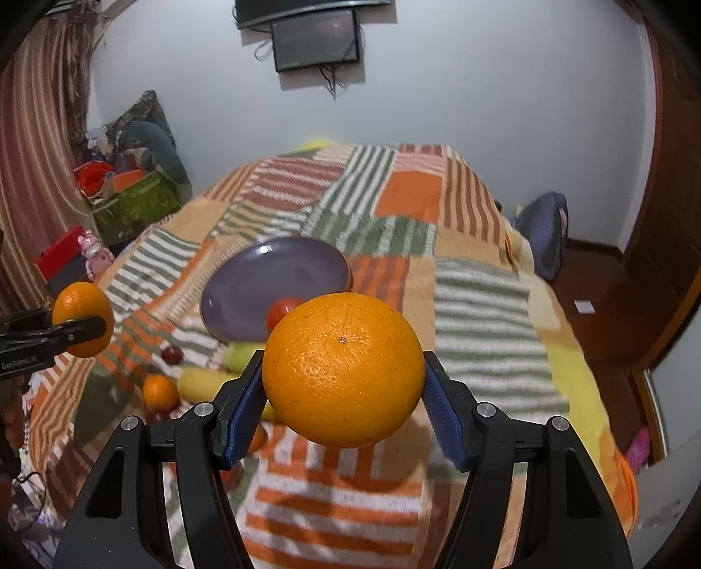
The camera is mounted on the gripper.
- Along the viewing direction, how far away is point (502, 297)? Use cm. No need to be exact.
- 28 cm
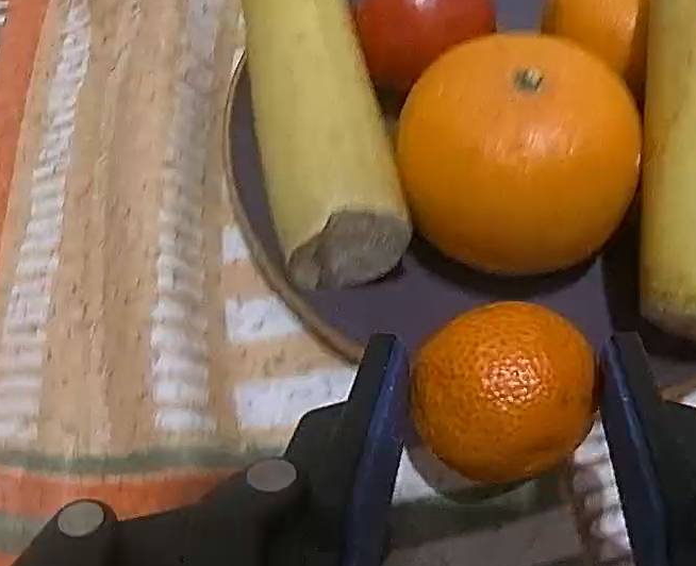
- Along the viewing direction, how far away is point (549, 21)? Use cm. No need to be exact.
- 19 cm
